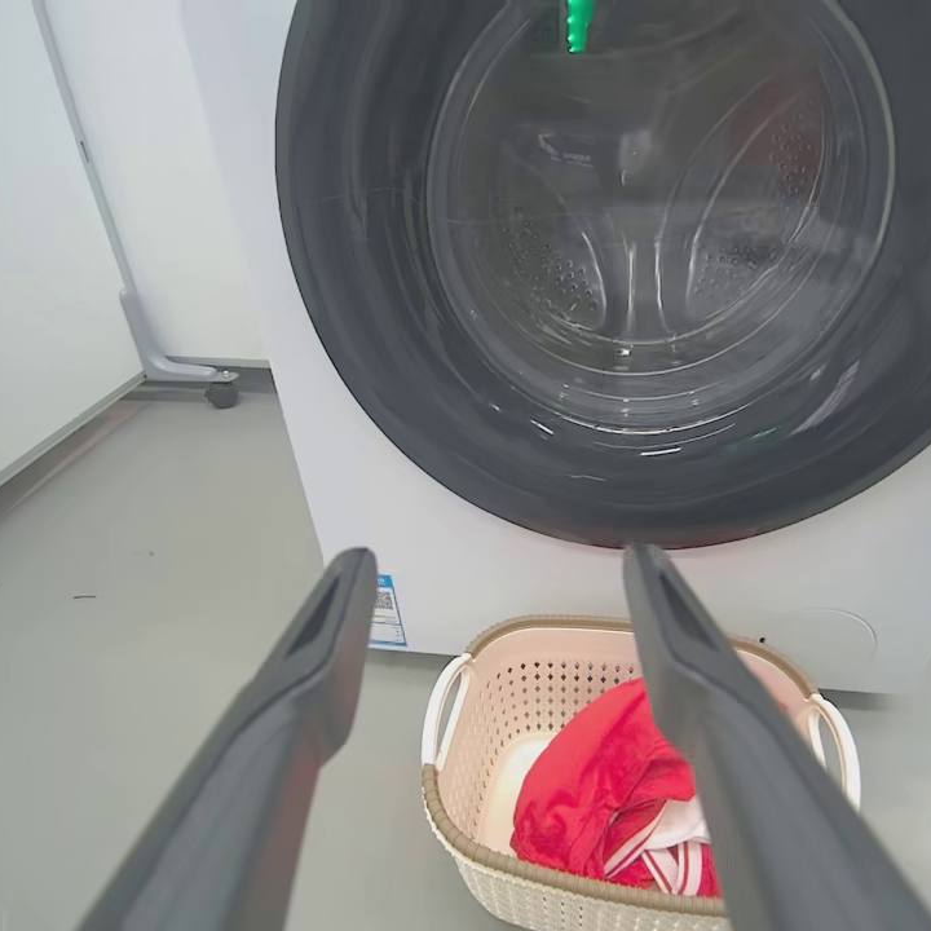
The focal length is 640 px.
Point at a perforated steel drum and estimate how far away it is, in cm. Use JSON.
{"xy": [552, 273], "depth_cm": 48.4}
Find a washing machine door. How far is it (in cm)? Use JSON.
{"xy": [360, 322], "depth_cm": 45.2}
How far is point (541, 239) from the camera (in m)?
0.47
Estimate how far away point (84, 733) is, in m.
0.62
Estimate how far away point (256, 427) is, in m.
1.14
